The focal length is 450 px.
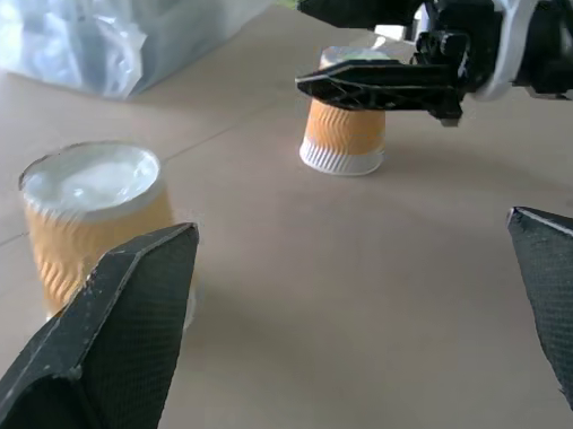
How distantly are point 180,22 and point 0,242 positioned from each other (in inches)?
11.93

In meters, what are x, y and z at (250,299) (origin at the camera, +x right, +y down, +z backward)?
(-0.020, 0.047, -0.250)

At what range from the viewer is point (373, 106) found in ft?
0.808

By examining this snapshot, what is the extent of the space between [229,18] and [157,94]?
0.194m

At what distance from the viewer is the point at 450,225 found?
12.37 inches

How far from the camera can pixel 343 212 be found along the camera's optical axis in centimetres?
31.9

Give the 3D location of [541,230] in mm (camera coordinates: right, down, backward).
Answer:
(51, 3, -85)

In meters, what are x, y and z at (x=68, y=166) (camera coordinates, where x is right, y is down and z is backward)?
(-0.095, -0.021, -0.200)

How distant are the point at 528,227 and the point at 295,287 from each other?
17.9 cm

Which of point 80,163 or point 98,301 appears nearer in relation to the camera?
point 98,301

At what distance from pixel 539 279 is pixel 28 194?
18.2 centimetres

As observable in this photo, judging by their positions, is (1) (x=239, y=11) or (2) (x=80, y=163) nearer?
(2) (x=80, y=163)

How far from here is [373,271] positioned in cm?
27.2

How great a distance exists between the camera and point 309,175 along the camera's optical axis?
1.157 feet

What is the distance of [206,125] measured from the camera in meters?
0.406

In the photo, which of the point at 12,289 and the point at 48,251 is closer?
the point at 48,251

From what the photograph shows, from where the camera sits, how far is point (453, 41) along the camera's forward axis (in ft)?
0.733

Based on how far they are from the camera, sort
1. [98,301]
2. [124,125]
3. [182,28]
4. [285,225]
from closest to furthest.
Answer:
[98,301] < [285,225] < [124,125] < [182,28]

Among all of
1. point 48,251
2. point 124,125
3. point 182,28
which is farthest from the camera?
point 182,28

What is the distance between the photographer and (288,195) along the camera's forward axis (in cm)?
33.1

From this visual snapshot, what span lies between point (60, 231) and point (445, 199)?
26.6 cm

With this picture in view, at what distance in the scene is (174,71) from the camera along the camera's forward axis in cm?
48.5

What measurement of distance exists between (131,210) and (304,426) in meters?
0.120
